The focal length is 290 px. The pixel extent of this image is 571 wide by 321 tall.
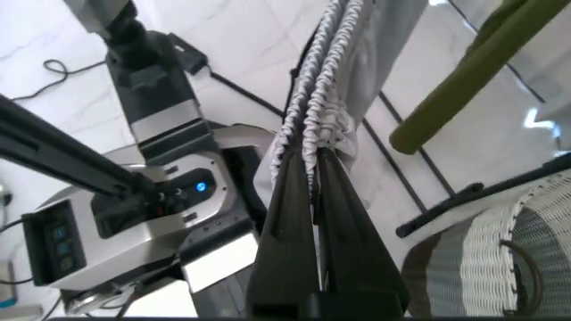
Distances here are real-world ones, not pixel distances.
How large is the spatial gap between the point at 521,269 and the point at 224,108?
3.719 feet

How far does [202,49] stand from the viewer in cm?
126.4

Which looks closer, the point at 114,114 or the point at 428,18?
the point at 114,114

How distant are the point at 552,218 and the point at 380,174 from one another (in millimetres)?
508

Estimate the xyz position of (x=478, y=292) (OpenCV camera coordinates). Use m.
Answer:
(0.432, 0.294, 0.631)

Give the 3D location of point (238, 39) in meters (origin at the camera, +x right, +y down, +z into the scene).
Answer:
(-0.203, -0.547, 1.309)

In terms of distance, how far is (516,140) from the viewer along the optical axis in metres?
1.23

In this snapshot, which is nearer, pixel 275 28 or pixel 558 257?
pixel 558 257

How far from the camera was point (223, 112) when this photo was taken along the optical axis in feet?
3.82

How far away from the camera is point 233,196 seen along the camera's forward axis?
55.6 cm

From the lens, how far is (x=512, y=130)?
124.7 centimetres

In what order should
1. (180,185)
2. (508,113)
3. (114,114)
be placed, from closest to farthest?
(180,185) → (114,114) → (508,113)

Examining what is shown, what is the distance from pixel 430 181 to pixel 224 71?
0.95m

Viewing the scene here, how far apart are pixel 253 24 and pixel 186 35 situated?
30.9 centimetres

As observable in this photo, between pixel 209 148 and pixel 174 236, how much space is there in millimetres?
197

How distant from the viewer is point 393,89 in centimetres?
128.1

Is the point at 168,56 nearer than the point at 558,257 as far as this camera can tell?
Yes

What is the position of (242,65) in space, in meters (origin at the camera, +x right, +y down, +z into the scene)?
(-0.179, -0.411, 1.255)

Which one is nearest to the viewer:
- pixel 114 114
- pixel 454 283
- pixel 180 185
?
pixel 180 185

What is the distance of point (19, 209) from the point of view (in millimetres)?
987

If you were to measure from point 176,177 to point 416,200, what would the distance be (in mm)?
894

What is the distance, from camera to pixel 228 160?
854 mm

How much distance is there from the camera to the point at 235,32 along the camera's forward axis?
1.32 meters
